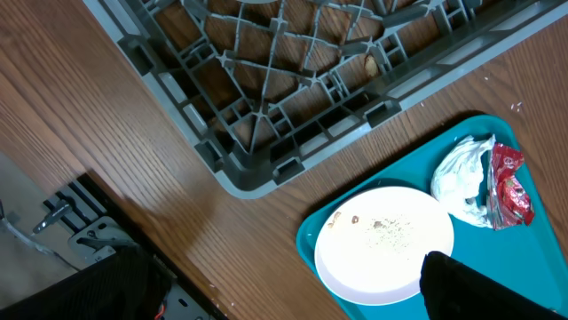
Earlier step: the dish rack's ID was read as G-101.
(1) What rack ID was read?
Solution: Rack ID G-101
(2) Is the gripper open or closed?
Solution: The gripper is open.
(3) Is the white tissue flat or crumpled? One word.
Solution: Crumpled
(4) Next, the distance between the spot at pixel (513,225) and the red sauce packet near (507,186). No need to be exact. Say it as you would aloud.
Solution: Six centimetres
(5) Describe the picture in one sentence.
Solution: A gripper's dark fingers reach over a wood-grain table holding a grey lattice rack and a teal tray with a dirty white plate, a crumpled white tissue and a red wrapper.
